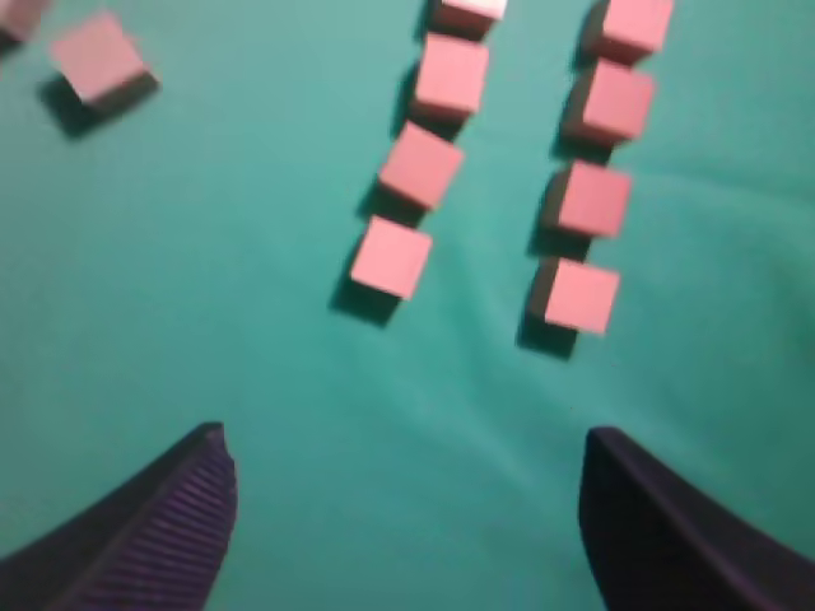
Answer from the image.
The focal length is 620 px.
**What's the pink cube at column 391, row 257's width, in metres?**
0.030 meters

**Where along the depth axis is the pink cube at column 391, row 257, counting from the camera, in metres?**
0.285 meters

